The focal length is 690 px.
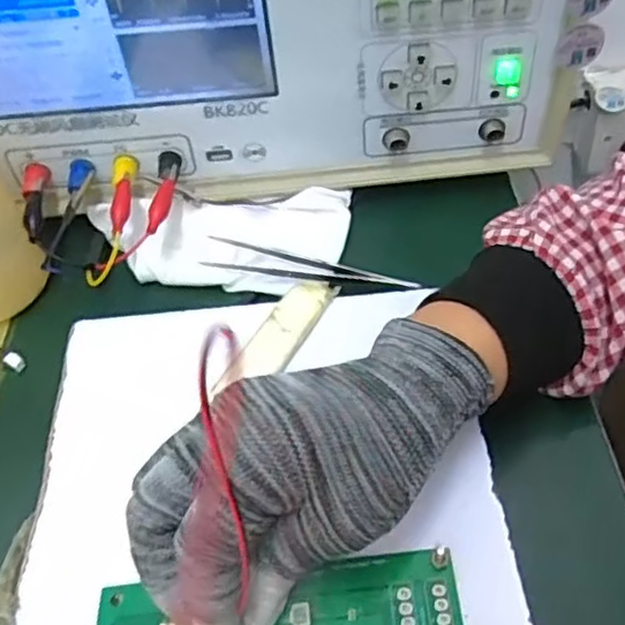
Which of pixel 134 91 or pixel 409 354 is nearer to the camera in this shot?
pixel 409 354

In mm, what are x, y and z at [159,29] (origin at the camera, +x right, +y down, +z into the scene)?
(-77, -144, 346)

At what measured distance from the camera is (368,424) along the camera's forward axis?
25.1 centimetres

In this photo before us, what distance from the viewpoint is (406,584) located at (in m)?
0.280

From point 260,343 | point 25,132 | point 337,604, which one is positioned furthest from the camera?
point 25,132

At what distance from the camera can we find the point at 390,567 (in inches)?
11.17

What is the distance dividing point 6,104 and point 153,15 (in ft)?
0.319

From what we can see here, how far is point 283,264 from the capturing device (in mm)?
393

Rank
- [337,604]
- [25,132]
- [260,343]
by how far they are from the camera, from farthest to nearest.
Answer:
1. [25,132]
2. [260,343]
3. [337,604]

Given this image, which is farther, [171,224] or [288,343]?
[171,224]

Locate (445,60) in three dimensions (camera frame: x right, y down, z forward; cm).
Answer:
(7.4, -14.0, 36.6)

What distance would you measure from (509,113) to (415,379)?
0.673 ft

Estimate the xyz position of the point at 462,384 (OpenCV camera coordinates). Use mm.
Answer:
(60, 28, 274)

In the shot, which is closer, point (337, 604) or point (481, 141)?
point (337, 604)

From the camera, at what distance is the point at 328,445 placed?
9.59 inches

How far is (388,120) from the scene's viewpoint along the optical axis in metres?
0.394

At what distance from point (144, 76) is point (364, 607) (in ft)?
0.905

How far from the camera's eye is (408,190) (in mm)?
419

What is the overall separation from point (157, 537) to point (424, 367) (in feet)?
0.373

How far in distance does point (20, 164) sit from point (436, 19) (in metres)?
0.246

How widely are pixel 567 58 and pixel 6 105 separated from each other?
0.997 feet

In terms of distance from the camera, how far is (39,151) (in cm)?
39.9

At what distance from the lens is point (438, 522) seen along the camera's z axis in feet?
0.975
